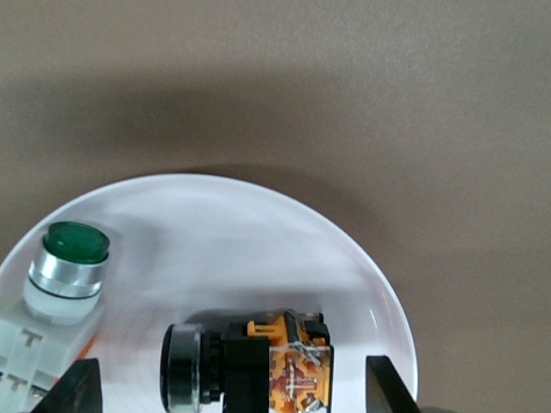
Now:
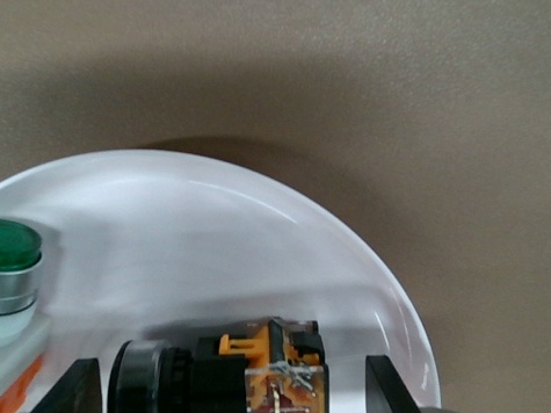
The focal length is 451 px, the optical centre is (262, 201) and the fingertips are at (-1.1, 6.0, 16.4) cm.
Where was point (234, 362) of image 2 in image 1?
[260, 342]
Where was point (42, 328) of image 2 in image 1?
[100, 312]
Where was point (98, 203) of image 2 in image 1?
[154, 213]
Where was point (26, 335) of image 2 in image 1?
[91, 316]
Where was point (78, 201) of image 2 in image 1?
[138, 211]
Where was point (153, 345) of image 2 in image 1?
[194, 327]
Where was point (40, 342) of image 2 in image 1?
[96, 323]
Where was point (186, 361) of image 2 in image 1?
[220, 340]
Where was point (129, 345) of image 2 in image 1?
[174, 327]
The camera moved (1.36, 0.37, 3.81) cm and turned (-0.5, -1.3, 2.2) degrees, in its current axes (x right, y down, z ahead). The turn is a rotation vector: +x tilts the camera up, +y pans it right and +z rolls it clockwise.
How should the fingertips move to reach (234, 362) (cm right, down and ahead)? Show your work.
Same point in image 1: (260, 342)
Lens distortion: small
Without the rotation = (260, 342) rotated by (0.5, 1.3, -2.2) degrees = (276, 338)
Parallax in x = 276 - 234 = 42 px
Pixels from centre = 276 - 262 = 14 px
Depth = (focal length * move right - pixels from centre * move ahead) / parallax = (451 * 1.36 - 14 * 3.81) / 42 = (613.36 - 53.34) / 42 = 560.02 / 42 = 13.3 cm
Right of the camera = (x - centre x) * depth / focal length = (234 - 262) * 13.3 / 451 = -0.8 cm
Down from the camera = (y - centre y) * depth / focal length = (362 - 201) * 13.3 / 451 = 4.7 cm
From the fingertips = (right, down, depth) - fingertips = (-0.8, 4.7, 13.3) - (-1.1, 6.0, 16.4) = (0.3, -1.3, -3.1) cm
Would the fingertips close on that exact spot? maybe
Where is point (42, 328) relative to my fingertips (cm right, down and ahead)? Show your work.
Same point in image 1: (100, 312)
Lens distortion: small
Without the rotation = (100, 312) rotated by (0.5, 1.3, -2.2) degrees = (116, 313)
Parallax in x = 116 - 42 = 74 px
Pixels from centre = 116 - 262 = -146 px
Depth = (focal length * move right - pixels from centre * move ahead) / parallax = (451 * 1.36 - (-146) * 3.81) / 74 = (613.36 - (-556.26)) / 74 = 1169.62 / 74 = 15.8 cm
Right of the camera = (x - centre x) * depth / focal length = (42 - 262) * 15.8 / 451 = -7.7 cm
Down from the camera = (y - centre y) * depth / focal length = (328 - 201) * 15.8 / 451 = 4.4 cm
From the fingertips = (right, down, depth) - fingertips = (-7.7, 4.4, 15.8) - (-1.1, 6.0, 16.4) = (-6.6, -1.6, -0.6) cm
Would the fingertips close on that exact spot? no
